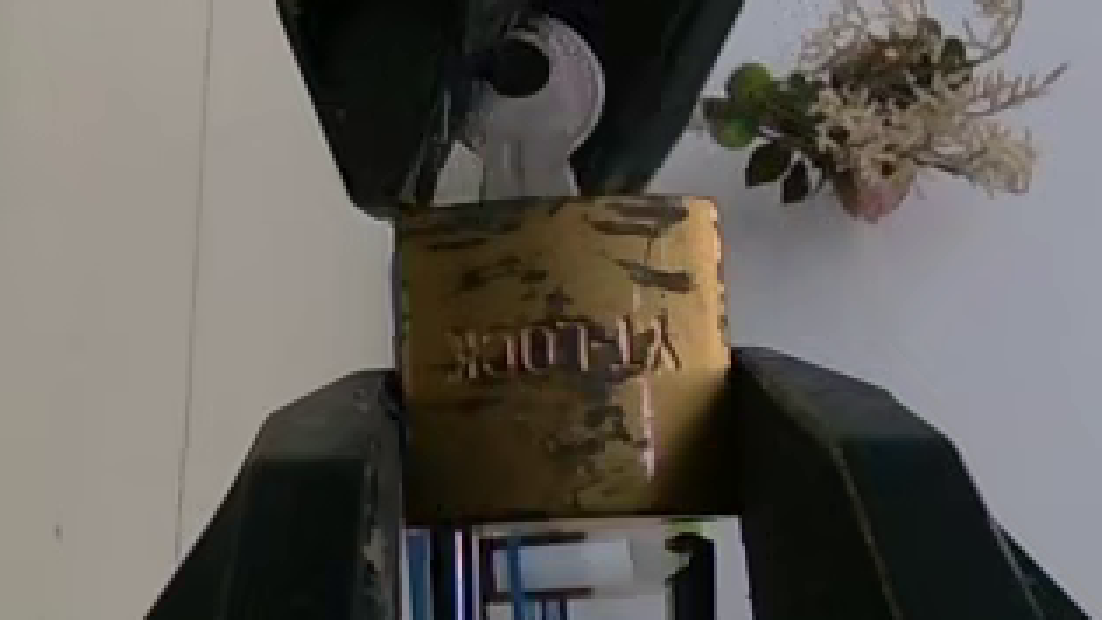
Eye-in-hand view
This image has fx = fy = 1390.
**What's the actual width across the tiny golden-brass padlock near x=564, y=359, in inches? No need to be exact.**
1

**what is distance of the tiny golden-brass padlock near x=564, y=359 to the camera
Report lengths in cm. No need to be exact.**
10

